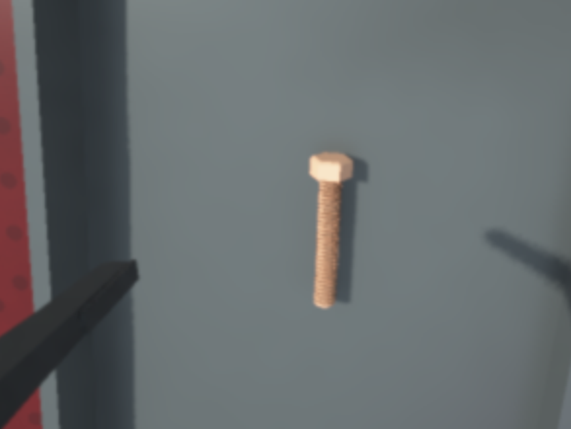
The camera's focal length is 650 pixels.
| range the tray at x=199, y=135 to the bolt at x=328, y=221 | 5.4 cm |
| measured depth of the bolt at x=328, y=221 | 22.9 cm |
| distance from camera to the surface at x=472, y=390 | 25.2 cm |
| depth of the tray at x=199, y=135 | 23.7 cm |
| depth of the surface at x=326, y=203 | 22.6 cm |
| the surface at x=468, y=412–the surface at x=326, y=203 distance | 10.5 cm |
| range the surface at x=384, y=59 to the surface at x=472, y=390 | 13.3 cm |
